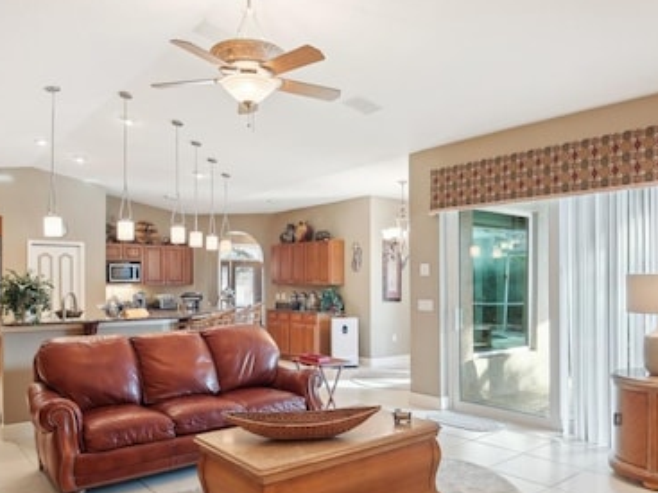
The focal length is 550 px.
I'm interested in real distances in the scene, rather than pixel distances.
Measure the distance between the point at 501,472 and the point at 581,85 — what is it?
9.59ft

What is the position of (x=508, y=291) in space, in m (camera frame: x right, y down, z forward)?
(1.89, 0.48, 5.64)

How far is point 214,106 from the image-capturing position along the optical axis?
541 centimetres

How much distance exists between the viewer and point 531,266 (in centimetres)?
538

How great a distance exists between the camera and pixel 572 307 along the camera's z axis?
15.4 ft

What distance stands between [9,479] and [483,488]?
3.27 m

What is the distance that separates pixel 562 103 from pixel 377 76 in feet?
5.10

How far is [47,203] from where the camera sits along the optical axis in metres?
8.80

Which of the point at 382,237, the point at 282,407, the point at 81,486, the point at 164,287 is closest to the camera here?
the point at 81,486

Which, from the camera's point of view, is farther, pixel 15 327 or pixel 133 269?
pixel 133 269

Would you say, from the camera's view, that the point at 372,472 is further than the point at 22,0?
No

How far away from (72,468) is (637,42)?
4.40 m

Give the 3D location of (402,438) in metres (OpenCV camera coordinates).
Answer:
(0.41, 1.07, 2.94)

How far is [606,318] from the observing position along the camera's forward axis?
4.45m

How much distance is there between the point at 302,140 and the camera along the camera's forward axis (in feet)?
20.0

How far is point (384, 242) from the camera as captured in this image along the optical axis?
9285 mm

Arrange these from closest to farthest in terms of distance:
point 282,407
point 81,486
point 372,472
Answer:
1. point 372,472
2. point 81,486
3. point 282,407

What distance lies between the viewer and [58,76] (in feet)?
15.3

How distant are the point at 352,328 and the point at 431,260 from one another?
10.9 feet

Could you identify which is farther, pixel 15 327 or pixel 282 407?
pixel 15 327

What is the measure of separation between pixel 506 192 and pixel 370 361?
4663mm

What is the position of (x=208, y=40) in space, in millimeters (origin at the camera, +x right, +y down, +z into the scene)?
(-822, -1406, 3972)

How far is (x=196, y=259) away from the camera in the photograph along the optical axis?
11644 mm
